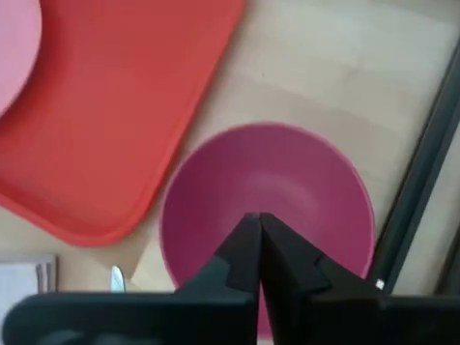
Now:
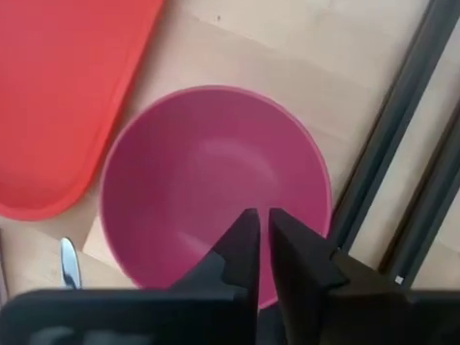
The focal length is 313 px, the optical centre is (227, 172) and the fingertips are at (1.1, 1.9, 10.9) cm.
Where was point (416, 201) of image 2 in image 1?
out of view
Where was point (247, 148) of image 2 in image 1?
[292, 182]
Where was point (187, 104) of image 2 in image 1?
[240, 140]
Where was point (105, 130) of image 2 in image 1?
[163, 166]
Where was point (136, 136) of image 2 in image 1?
[194, 166]
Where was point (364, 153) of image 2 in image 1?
[402, 190]
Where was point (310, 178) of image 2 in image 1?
[353, 211]
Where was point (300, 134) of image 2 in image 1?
[343, 166]
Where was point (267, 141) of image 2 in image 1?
[311, 174]
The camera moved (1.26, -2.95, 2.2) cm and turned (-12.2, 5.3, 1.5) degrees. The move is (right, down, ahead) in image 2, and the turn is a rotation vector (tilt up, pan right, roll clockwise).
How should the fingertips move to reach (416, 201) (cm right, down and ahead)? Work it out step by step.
Same point in image 1: out of view, so can't triangulate
Depth by eye ≈ 24.6 cm
Right of the camera ≈ 15.1 cm
Down from the camera ≈ 2.3 cm
Offset = (right, down, depth) - fingertips = (15.1, 2.3, 24.6) - (1.1, 1.9, 10.9) = (14.0, 0.4, 13.7) cm
Between the fingers? no
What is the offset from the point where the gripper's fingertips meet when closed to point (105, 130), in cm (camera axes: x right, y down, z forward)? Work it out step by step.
Same point in image 1: (163, 166)
Lens distortion: small
Without the rotation = (163, 166) rotated by (12.2, -5.3, -1.5) degrees = (129, 99)
Shift in y = 99 - 130 = -31 px
Pixels from centre = 99 - 172 = -73 px
Depth = (focal length · move down - pixels from centre · move ahead) / shift = (313 · (-2.95) - (-73) · 2.2) / (-31) = (-923.35 - (-160.6)) / (-31) = -762.75 / (-31) = 24.6 cm
Right of the camera = (x - centre x) · depth / focal length = (105 - 227) · 24.6 / 313 = -9.6 cm
Down from the camera = (y - centre y) · depth / focal length = (130 - 172) · 24.6 / 313 = -3.3 cm
Offset = (right, down, depth) - fingertips = (-9.6, -3.3, 24.6) - (1.1, 1.9, 10.9) = (-10.7, -5.2, 13.7) cm
Between the fingers? no
